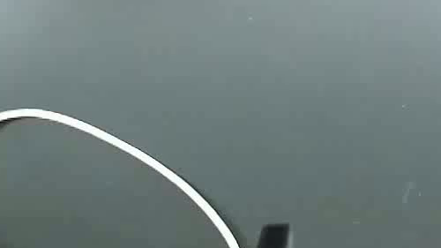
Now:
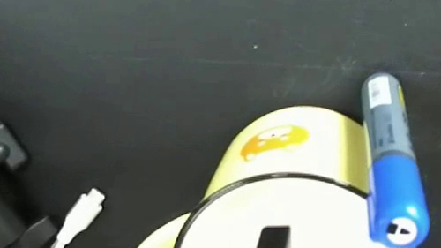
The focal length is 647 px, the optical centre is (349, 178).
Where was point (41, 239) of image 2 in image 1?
out of view
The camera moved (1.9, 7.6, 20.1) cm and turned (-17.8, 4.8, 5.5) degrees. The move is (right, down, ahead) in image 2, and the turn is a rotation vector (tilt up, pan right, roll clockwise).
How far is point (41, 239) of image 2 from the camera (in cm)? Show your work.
Same point in image 1: out of view, so can't triangulate
Depth by eye ≈ 32.4 cm
